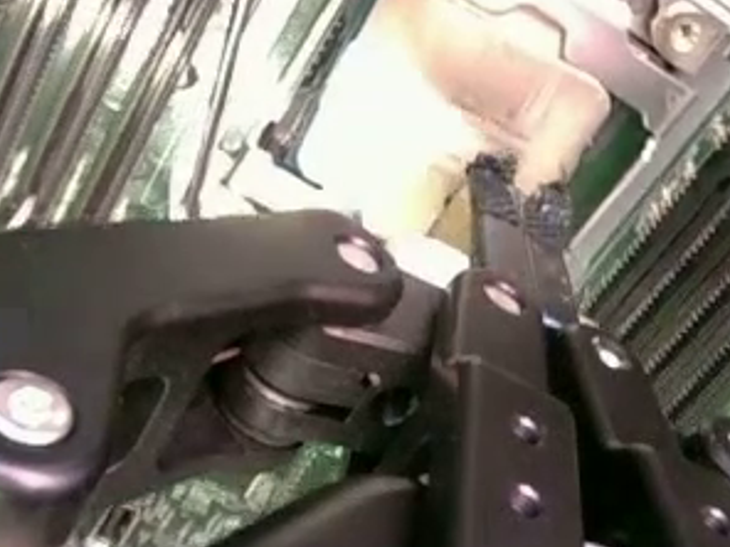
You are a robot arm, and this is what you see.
How far into the scene is the cpu @ (422, 112), counting from the camera (centimetres)?
Answer:
16.4
How far into the scene is the point at (18, 272), counting from the camera (centimetres)?
Answer:
8.4
How far into the scene is the point at (408, 65), counting from the camera (centimetres)?
Answer:
16.0
How far into the scene is the point at (620, 13), counting from the camera (centimetres)?
Answer:
15.5
